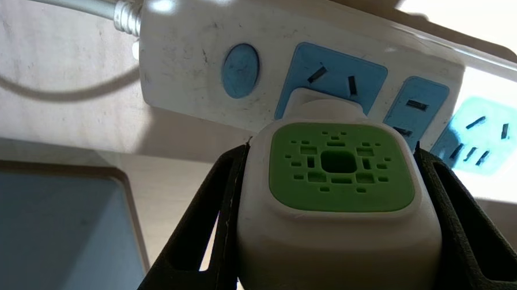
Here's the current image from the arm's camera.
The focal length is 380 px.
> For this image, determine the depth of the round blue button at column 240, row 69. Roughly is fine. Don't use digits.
one hundred thirty-six millimetres
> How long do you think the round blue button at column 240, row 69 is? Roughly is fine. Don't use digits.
twenty millimetres
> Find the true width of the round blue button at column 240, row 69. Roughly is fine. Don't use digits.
thirteen millimetres
